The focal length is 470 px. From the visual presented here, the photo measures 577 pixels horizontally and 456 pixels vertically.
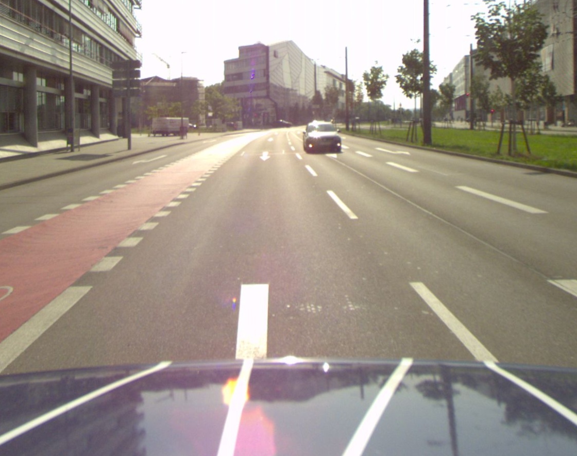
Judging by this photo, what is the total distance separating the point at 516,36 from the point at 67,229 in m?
15.2

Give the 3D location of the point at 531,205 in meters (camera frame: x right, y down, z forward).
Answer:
(4.33, -0.49, 8.97)

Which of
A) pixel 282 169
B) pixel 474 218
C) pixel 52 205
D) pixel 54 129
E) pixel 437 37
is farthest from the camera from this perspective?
pixel 54 129

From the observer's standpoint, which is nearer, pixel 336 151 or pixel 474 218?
pixel 474 218

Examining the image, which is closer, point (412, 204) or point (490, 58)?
point (412, 204)

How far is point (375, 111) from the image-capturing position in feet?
126

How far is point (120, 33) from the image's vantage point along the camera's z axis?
3668 cm

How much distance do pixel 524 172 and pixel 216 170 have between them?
371 inches

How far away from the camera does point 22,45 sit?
58.4 ft

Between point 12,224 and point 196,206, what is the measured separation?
339 centimetres

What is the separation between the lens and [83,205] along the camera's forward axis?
10.0 m

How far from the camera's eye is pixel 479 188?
10962mm

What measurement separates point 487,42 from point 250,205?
1141 centimetres

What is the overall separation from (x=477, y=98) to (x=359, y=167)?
128 feet

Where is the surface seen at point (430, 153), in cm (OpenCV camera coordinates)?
(601, -331, 2052)

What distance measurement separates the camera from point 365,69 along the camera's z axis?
37409 mm

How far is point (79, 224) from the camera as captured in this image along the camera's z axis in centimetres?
815

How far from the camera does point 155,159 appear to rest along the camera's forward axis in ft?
70.7

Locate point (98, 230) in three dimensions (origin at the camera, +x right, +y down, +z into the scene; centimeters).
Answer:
(-319, 2, 774)

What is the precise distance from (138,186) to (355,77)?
40.5 m

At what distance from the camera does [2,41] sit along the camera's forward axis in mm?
16161

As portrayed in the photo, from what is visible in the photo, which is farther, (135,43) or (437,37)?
(135,43)

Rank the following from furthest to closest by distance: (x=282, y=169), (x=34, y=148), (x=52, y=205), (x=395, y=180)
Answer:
1. (x=34, y=148)
2. (x=282, y=169)
3. (x=395, y=180)
4. (x=52, y=205)
